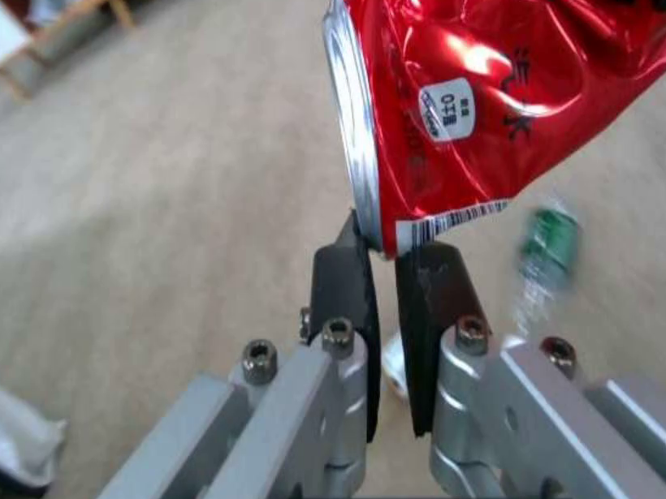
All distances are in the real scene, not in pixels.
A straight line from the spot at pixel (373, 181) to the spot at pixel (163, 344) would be 77.6 centimetres long.
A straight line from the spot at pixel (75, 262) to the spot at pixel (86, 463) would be 49.7 centimetres long.
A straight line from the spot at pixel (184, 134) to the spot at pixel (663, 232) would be 106.6 centimetres long.
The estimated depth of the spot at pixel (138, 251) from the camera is 96.5 centimetres.
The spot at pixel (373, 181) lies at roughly 10.4 centimetres from the camera.
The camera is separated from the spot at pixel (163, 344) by 78.3 centimetres.
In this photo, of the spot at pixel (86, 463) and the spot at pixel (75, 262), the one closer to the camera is the spot at pixel (86, 463).
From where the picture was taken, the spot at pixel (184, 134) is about 111.2 centimetres away.
